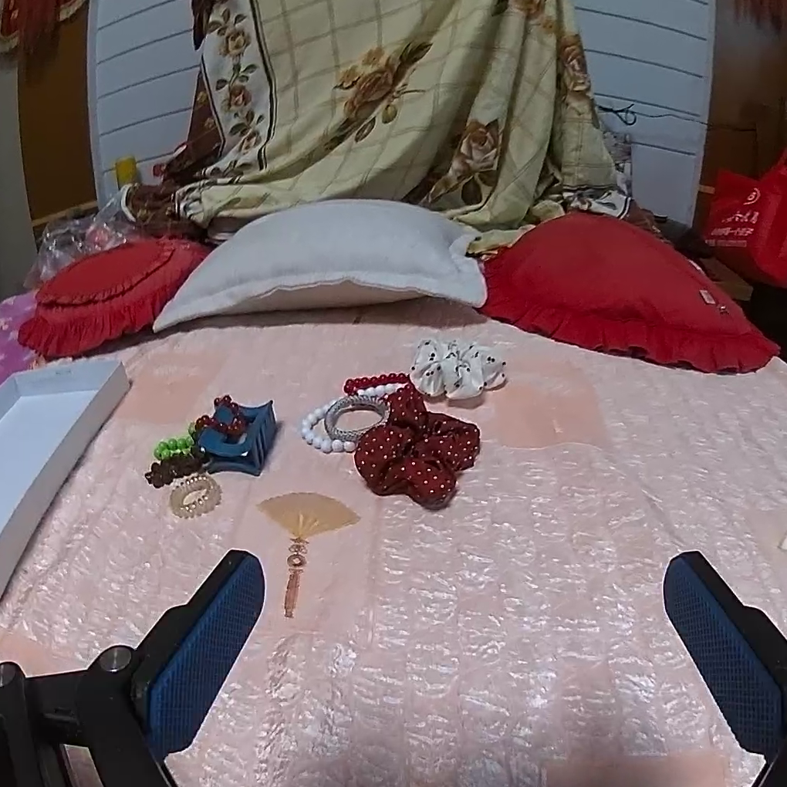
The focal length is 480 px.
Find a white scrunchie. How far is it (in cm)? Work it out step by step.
Pixel: (458, 369)
Opposite edges: (411, 368), (504, 371)
Apparent size = √((504 − 411)² + (371 − 368)²) = 93 px
Physical size ≈ 8.7 cm
Depth = focal length × physical size ÷ apparent size = 480 × 8.7 ÷ 93 = 44.9 cm
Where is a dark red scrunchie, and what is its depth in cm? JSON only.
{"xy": [415, 453], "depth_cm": 34.4}
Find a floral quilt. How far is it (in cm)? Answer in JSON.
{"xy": [390, 42], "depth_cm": 78.7}
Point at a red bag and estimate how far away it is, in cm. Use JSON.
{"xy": [758, 223], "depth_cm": 90.6}
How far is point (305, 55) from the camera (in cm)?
82.3
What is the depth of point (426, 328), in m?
0.555
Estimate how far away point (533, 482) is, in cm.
35.4
